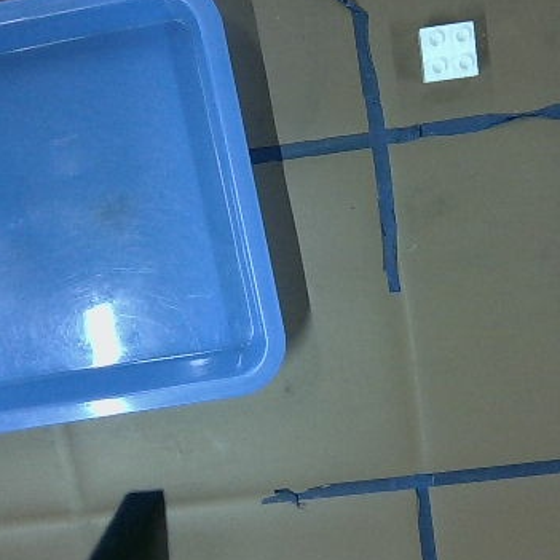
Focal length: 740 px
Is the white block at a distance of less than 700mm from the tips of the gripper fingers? yep
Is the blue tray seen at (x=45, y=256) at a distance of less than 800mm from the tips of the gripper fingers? yep
